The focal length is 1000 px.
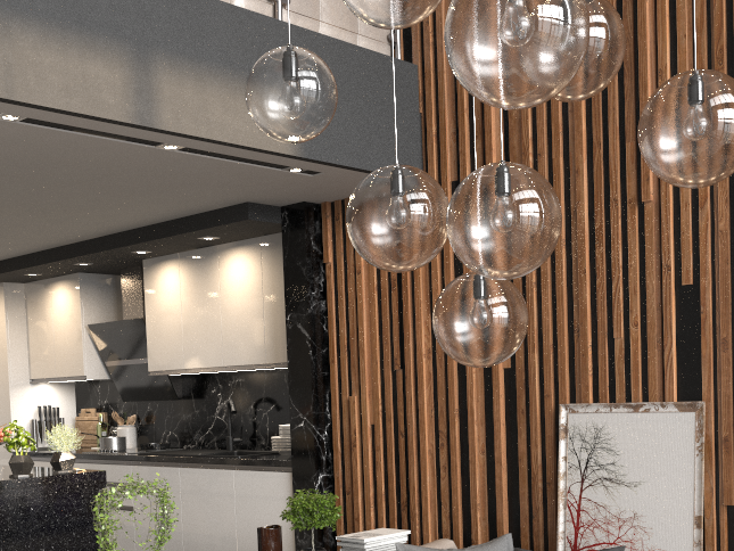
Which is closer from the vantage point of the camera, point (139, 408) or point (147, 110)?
point (147, 110)

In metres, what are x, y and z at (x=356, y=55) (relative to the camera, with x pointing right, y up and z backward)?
(-0.05, 1.06, -5.15)

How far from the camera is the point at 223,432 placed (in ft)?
23.8

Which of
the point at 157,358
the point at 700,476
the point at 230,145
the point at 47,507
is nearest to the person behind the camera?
the point at 700,476

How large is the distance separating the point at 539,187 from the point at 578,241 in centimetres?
277

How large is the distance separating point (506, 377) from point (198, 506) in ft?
8.40

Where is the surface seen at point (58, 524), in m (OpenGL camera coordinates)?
(-1.69, -1.35, -5.35)

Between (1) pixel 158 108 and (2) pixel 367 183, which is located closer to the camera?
(2) pixel 367 183

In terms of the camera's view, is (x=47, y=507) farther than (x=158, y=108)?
Yes

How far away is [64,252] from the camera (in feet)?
23.6

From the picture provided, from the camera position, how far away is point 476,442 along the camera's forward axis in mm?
5058

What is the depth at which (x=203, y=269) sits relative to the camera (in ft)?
22.4

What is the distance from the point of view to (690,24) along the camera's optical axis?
14.6ft

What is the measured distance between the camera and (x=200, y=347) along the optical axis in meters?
6.81

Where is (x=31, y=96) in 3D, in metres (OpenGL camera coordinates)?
(-1.23, 0.64, -3.83)

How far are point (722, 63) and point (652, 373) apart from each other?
4.35 feet

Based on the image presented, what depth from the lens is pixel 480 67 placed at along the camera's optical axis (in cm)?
165

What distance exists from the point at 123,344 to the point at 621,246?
4.31m

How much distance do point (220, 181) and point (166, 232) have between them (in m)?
1.21

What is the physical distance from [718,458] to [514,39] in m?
3.10

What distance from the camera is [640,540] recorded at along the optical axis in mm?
4315

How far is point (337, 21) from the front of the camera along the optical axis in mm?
5191

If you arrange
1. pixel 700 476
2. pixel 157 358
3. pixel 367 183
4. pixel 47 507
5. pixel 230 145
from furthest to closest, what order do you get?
pixel 157 358 > pixel 47 507 > pixel 230 145 > pixel 700 476 > pixel 367 183
